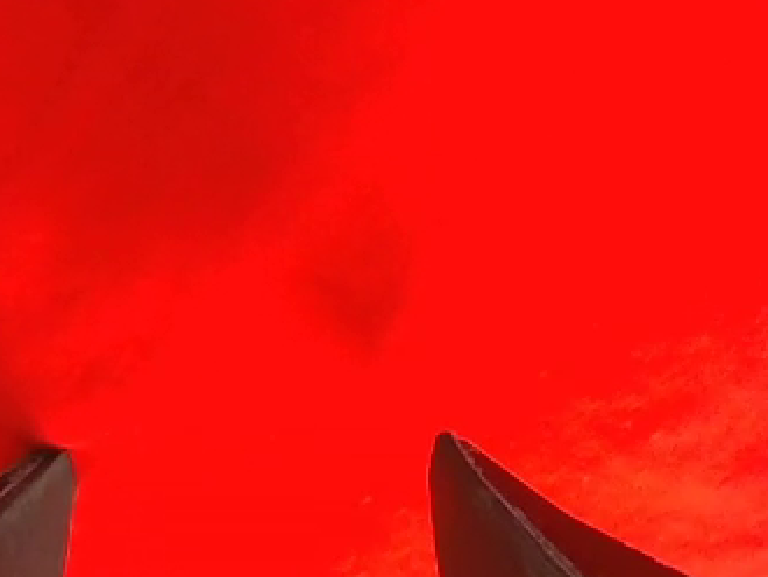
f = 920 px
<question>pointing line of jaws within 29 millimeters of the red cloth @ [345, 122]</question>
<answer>no</answer>
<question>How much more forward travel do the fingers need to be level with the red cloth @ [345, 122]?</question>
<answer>That'd be 2 centimeters.</answer>
